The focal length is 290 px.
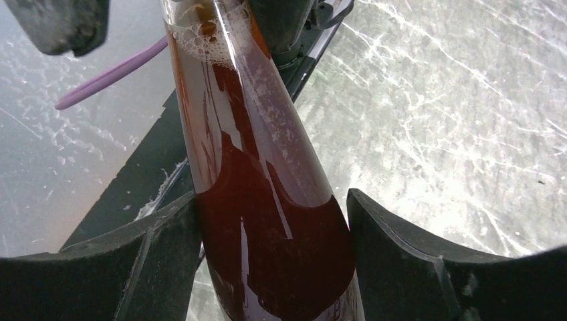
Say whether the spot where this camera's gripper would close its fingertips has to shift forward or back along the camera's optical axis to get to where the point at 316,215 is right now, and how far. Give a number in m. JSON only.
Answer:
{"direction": "back", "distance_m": 0.037}

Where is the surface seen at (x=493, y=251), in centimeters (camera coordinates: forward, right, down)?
(25.3, 18.0, 8.1)

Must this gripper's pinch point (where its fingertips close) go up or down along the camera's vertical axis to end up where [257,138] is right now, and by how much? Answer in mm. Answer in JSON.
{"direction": "up", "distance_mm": 26}

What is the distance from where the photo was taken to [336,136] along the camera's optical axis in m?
0.30

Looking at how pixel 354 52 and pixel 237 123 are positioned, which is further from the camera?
pixel 354 52

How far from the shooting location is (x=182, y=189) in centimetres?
28.4

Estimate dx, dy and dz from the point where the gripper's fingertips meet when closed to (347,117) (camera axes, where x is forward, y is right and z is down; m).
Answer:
(0.164, 0.069, -0.064)

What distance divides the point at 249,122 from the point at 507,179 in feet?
0.95

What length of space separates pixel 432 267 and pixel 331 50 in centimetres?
33.1

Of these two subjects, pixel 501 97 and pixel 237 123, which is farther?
pixel 501 97

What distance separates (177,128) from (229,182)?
0.23 m

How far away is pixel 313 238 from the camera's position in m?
0.11

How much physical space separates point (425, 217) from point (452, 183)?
4.6cm

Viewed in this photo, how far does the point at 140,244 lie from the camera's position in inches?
3.21

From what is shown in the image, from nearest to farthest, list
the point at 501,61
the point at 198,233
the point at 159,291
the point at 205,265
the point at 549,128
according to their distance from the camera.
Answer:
1. the point at 159,291
2. the point at 198,233
3. the point at 205,265
4. the point at 549,128
5. the point at 501,61

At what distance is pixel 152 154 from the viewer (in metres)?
0.30

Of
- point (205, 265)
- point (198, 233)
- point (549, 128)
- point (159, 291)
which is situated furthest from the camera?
point (549, 128)

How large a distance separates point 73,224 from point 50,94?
16.7 centimetres

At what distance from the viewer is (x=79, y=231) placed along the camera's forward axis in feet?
0.88

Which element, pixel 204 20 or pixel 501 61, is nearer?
pixel 204 20

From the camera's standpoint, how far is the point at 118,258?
7.1 centimetres

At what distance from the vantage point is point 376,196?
0.28 m

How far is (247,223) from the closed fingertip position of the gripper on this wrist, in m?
0.04

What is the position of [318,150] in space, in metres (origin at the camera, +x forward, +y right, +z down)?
(0.299, 0.031, -0.009)

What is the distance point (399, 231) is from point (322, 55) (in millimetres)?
299

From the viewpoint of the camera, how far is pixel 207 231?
11.6 centimetres

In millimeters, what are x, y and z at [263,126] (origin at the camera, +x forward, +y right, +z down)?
(102, -9, -11)
